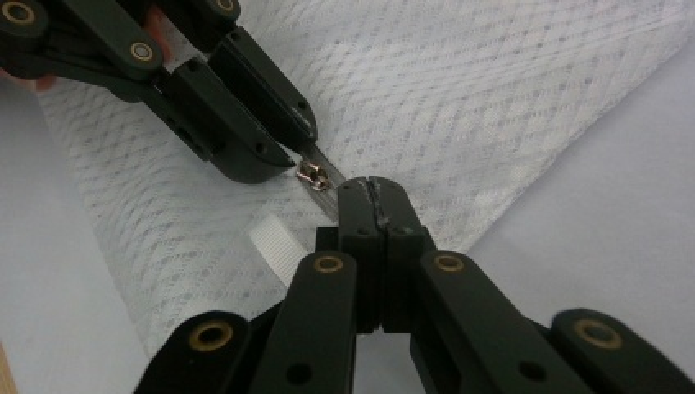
how far away is the point at (363, 87) from the copper zipper slider at (312, 174)
[inches]
Answer: 1.6 inches
is the copper zipper slider at (312, 174) closer than 3 inches to the camera
Yes or no?
Answer: no
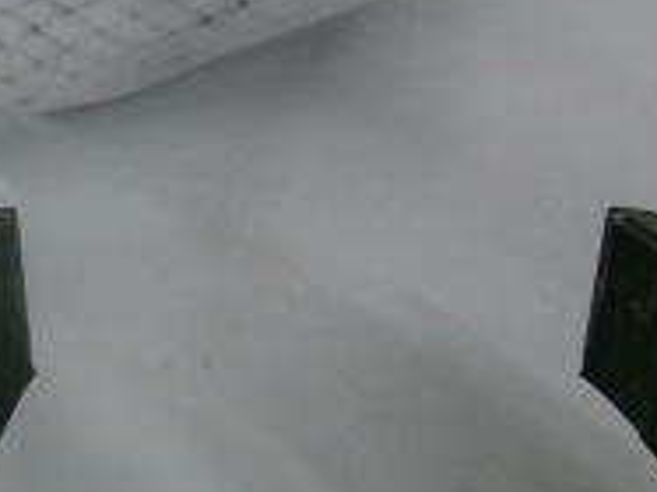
how far away is the point at (50, 114) from the point at (602, 198)
[inches]
Answer: 4.6 inches
is the point at (634, 398) closer than 7.3 inches to the camera
Yes or no?
Answer: yes
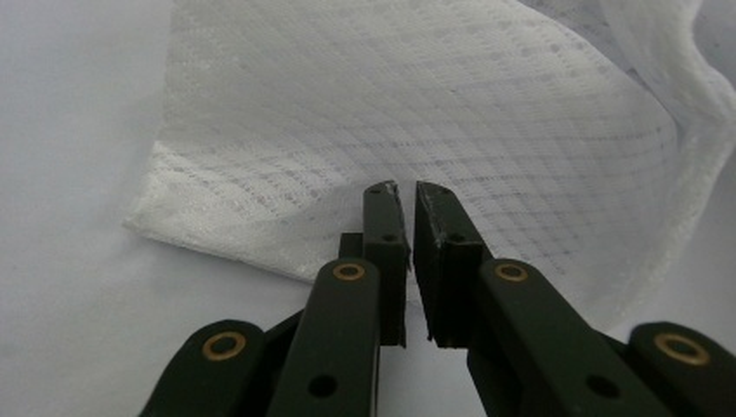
how far away is the point at (37, 82) from the point at (35, 330)
[inches]
Answer: 3.0 inches
is the point at (52, 200) closer than 2 inches to the camera
Yes or no?
Answer: no
